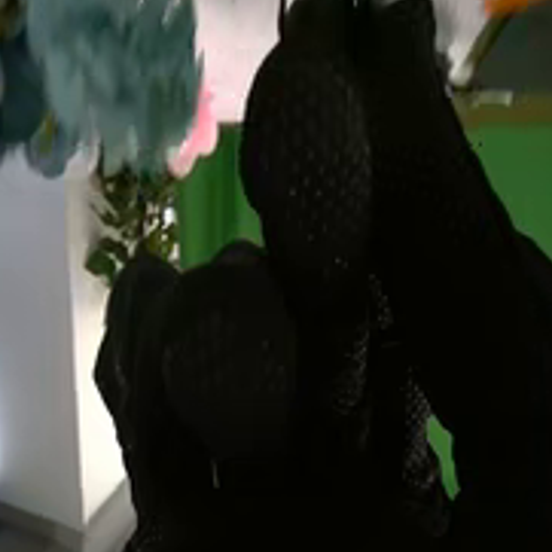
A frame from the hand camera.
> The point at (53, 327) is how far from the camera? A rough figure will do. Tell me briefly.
Looks like 257 centimetres.
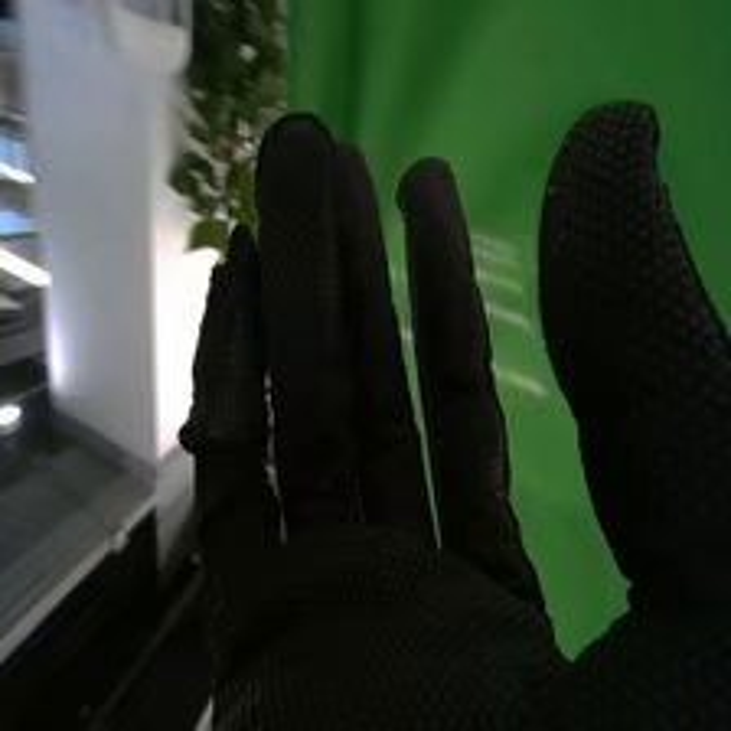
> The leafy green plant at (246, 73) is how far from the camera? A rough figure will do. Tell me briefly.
Looks like 226 centimetres.
